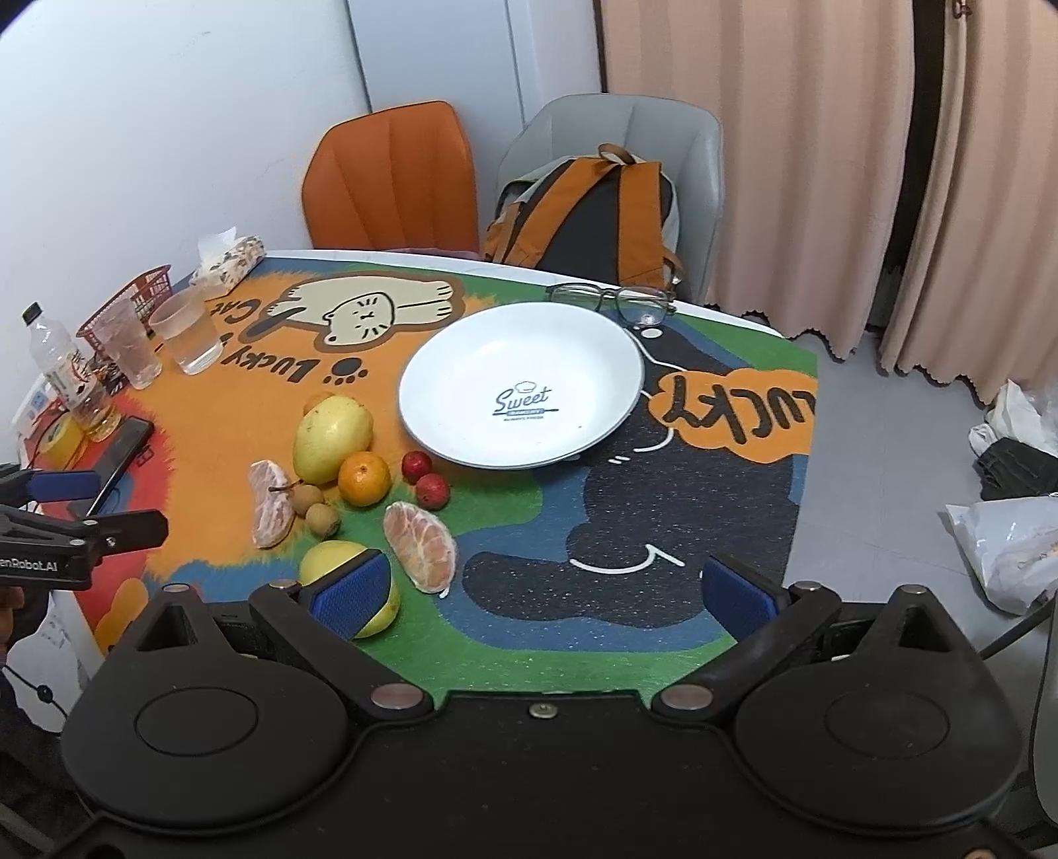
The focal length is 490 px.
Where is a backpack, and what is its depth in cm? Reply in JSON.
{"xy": [589, 219], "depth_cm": 75.2}
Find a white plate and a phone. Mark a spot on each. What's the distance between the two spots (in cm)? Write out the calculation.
White plate: pixel (516, 386), depth ~ 44.2 cm
Phone: pixel (130, 437), depth ~ 46.3 cm
Difference in the image plane ~ 50.1 cm
Depth difference = 46.3 - 44.2 = 2.1 cm
Distance = sqrt(difference in the image plane**2 + depth difference**2) = sqrt(50.1**2 + 2.1**2) = 50.1 cm
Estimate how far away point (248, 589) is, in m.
0.330
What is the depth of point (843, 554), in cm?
105.7
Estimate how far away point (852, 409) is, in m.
1.359
